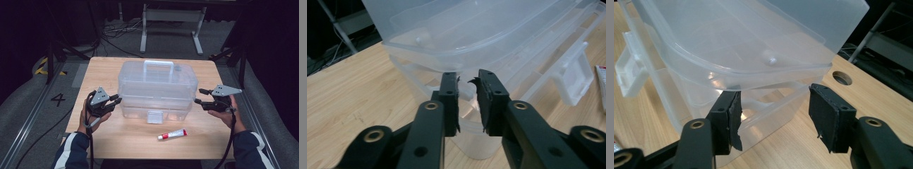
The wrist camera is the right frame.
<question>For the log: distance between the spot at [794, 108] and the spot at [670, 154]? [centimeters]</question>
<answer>19.2 centimeters.</answer>
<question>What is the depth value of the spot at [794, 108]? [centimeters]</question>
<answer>23.2 centimeters.</answer>
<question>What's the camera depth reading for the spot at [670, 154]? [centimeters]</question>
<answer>6.1 centimeters.</answer>
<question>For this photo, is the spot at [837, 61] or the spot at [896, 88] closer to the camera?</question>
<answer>The spot at [837, 61].</answer>
